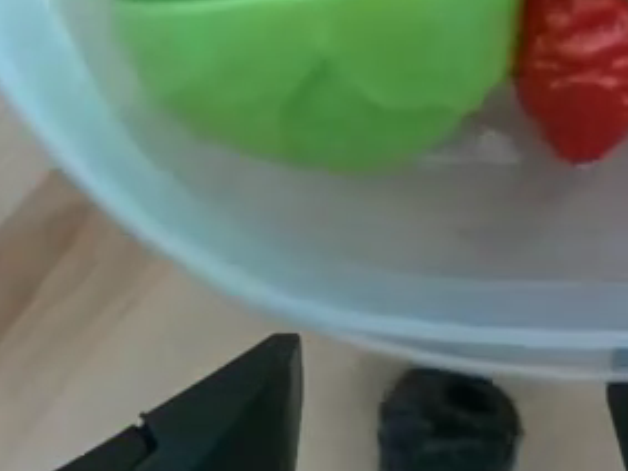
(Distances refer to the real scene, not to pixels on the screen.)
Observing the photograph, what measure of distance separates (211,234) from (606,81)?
6.4 cm

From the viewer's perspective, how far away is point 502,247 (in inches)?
4.78

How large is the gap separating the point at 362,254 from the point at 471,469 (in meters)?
0.039

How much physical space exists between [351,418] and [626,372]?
44 mm

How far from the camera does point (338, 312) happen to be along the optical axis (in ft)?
0.387

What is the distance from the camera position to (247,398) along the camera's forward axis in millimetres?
83

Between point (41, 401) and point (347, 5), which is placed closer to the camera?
point (347, 5)

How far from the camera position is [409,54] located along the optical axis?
0.253ft

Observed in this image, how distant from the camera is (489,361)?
12.0 centimetres

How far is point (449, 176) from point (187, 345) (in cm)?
5.1

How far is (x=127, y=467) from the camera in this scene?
6.7cm

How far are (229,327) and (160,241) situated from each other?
0.018m

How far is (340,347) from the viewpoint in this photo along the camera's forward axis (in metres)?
0.118

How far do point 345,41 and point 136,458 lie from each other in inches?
1.81

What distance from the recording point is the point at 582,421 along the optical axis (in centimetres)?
12.2

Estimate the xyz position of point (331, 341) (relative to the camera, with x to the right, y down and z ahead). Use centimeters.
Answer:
(0.3, 1.7, 11.8)

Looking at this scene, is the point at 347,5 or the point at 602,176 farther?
the point at 602,176

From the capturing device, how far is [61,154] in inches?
4.57

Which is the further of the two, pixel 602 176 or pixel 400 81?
pixel 602 176

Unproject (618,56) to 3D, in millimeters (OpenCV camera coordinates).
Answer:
(40, -24, 91)

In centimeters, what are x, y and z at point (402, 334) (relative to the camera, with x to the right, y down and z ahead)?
(1.5, 1.6, 11.8)
